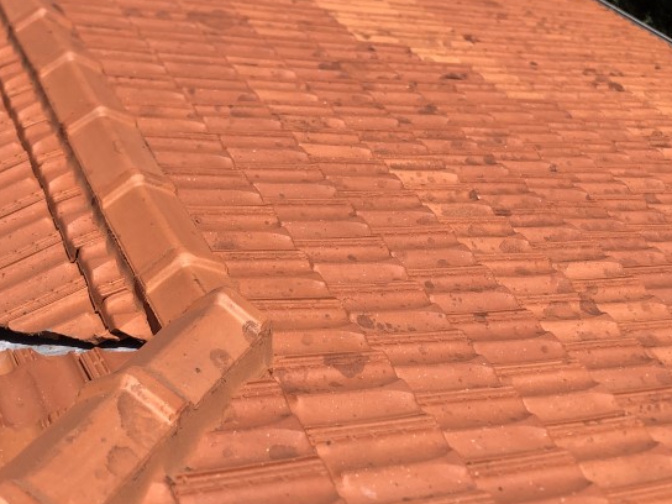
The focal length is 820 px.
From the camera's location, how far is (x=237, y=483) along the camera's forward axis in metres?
2.29

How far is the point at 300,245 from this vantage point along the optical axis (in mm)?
3401

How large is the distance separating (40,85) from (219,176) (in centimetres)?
101

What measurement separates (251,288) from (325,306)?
0.28 m

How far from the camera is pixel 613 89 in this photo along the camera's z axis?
6554 millimetres

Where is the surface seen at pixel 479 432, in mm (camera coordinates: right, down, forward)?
(483, 607, 2817)

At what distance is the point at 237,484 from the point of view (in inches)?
90.1

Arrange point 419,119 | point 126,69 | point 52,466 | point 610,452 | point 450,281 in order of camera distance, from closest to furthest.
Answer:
point 52,466 < point 610,452 < point 450,281 < point 126,69 < point 419,119

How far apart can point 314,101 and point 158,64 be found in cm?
91

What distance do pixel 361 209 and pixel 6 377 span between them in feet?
5.83

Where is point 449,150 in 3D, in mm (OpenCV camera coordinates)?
(656, -595, 4798)

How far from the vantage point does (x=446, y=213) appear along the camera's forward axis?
13.6 ft

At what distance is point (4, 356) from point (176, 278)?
66 cm

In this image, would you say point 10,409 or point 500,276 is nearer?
point 10,409

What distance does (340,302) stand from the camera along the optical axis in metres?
3.14

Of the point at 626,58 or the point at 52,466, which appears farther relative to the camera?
the point at 626,58

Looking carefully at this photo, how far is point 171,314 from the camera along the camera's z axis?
8.74 feet

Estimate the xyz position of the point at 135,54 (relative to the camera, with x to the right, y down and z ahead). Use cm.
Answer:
(-110, -108, 444)

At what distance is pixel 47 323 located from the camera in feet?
9.10

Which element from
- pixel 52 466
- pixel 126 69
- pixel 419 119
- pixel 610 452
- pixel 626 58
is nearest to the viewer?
pixel 52 466

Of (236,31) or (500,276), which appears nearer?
(500,276)

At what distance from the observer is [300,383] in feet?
8.77

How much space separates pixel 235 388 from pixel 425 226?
167cm
